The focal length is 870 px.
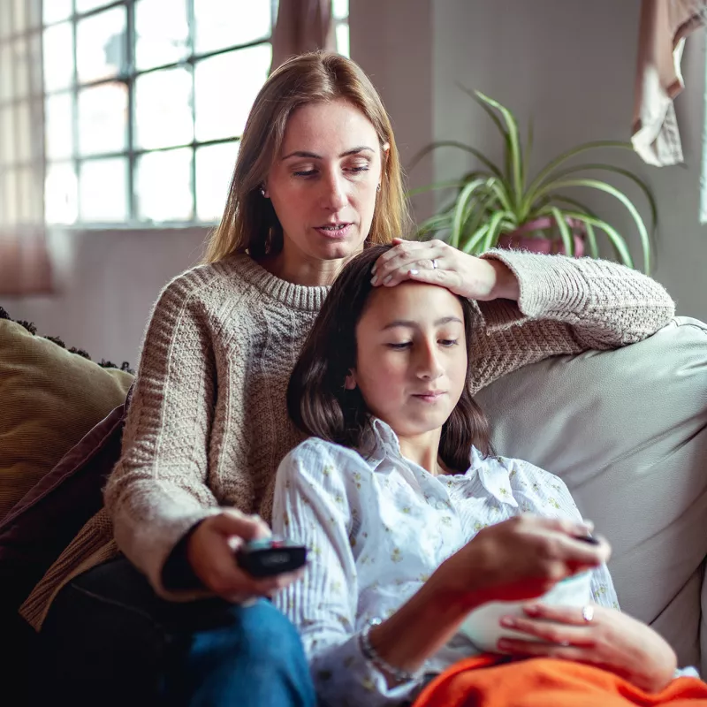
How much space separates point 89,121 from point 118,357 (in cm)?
113

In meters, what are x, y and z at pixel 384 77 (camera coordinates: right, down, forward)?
(0.10, -0.90, 2.83)

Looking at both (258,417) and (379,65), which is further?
(379,65)

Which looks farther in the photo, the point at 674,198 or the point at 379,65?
the point at 379,65

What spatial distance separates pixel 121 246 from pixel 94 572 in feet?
9.72

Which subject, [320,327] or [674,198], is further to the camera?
[674,198]

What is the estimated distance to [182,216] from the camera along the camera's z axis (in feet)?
12.4

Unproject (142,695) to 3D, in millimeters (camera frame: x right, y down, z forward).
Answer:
(-209, 340, 866)

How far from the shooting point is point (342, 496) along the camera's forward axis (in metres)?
1.09

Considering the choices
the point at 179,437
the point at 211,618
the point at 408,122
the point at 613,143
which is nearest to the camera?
the point at 211,618

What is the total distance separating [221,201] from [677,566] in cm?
273

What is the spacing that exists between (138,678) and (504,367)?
77 centimetres

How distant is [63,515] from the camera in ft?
4.56

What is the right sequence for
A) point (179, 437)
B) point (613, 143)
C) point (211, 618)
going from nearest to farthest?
point (211, 618), point (179, 437), point (613, 143)

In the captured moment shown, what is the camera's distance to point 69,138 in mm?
4141

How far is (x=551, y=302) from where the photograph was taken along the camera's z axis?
1271 mm

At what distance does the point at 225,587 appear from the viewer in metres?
0.82

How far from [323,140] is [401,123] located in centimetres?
154

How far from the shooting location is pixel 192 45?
3.69 m

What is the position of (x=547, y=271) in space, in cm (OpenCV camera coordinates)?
(29, -12, 128)

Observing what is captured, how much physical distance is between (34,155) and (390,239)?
3.11 m

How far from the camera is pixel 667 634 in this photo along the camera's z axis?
4.08 ft

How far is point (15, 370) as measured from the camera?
5.40ft
